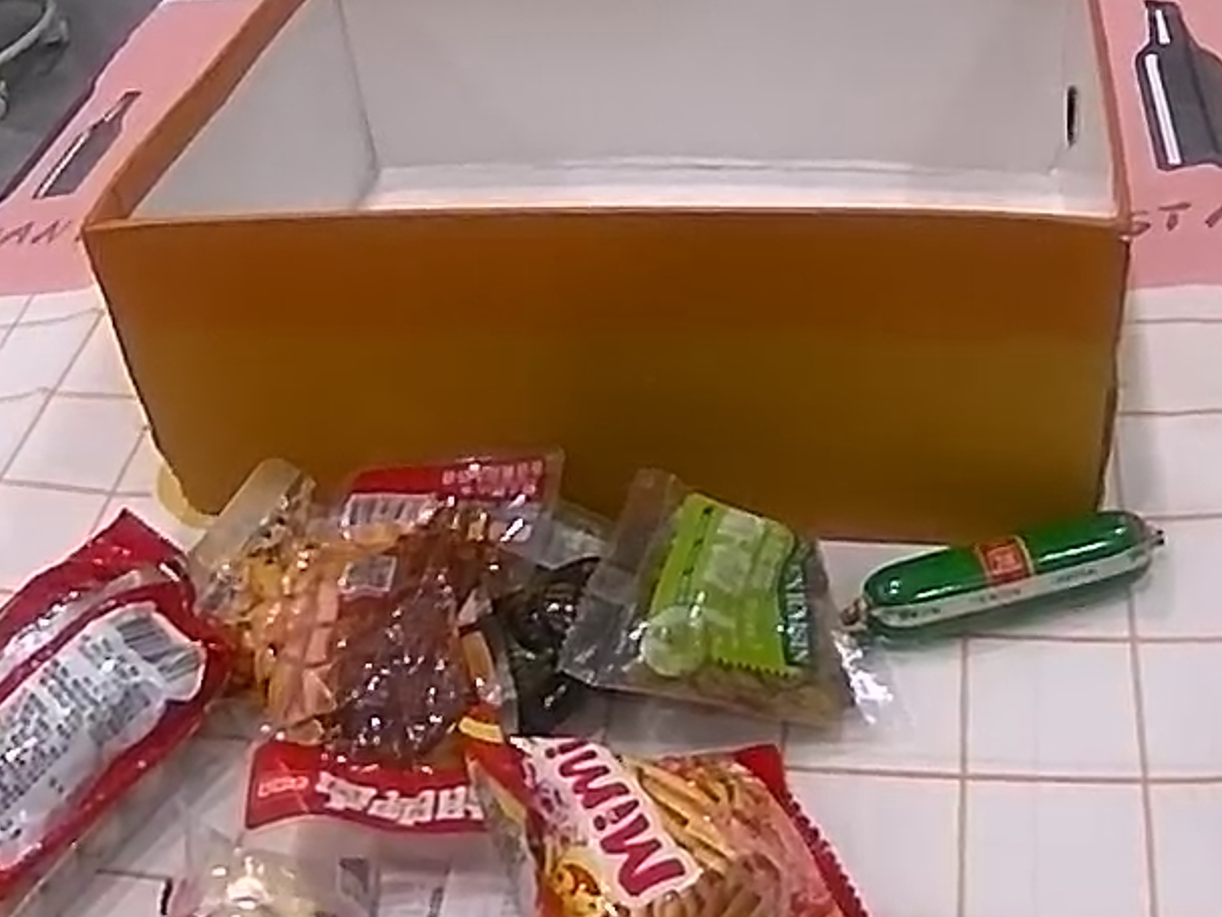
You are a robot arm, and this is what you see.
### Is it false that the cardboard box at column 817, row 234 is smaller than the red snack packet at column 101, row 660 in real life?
yes

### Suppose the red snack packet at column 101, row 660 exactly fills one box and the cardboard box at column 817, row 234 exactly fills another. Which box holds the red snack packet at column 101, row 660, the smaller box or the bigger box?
the smaller box

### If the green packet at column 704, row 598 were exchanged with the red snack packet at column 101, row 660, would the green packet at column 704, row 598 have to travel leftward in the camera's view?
yes

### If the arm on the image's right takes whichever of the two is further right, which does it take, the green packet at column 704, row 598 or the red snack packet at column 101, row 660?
the green packet

